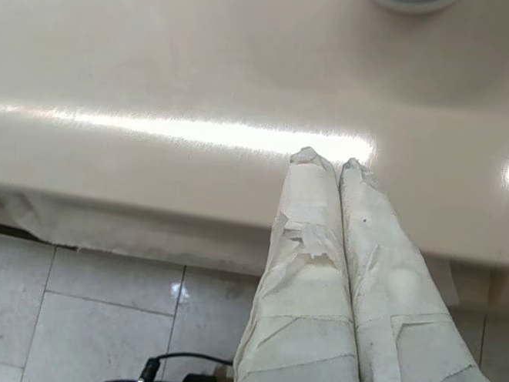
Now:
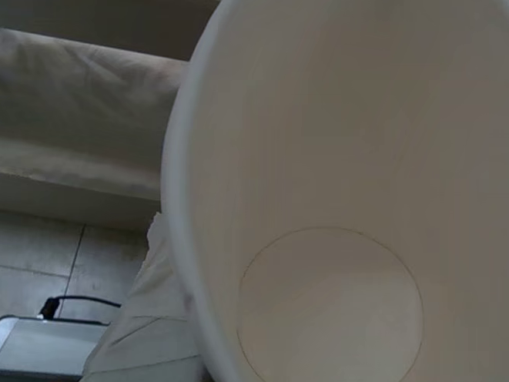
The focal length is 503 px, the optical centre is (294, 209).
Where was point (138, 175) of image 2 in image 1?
[226, 250]
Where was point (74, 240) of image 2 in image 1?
[177, 276]
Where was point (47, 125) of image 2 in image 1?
hidden
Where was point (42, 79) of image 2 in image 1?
hidden
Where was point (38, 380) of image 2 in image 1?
out of view
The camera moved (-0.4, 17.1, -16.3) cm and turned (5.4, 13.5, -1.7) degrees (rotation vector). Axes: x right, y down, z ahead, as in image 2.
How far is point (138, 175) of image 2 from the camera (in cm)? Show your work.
Same point in image 1: (226, 250)
Lens distortion: small
Corrected for the turn = (226, 250) rotated by (-5.4, -13.5, 1.7) degrees = (95, 299)
Shift in y = 299 - 175 = 124 px
Pixels from centre = 299 - 209 = 90 px
Depth = (focal length * move down - pixels from centre * move ahead) / shift = (503 * 17.1 - 90 * (-16.3)) / 124 = (8601.3 - (-1467)) / 124 = 10068.3 / 124 = 81.2 cm
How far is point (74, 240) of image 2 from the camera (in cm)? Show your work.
Same point in image 1: (177, 276)
Lens distortion: small
Corrected for the turn = (177, 276) rotated by (-5.4, -13.5, 1.7) degrees = (36, 328)
Shift in y = 328 - 240 = 88 px
Pixels from centre = 328 - 209 = 119 px
Depth = (focal length * move down - pixels from centre * move ahead) / shift = (503 * 17.1 - 119 * (-16.3)) / 88 = (8601.3 - (-1939.7)) / 88 = 10541 / 88 = 119.8 cm
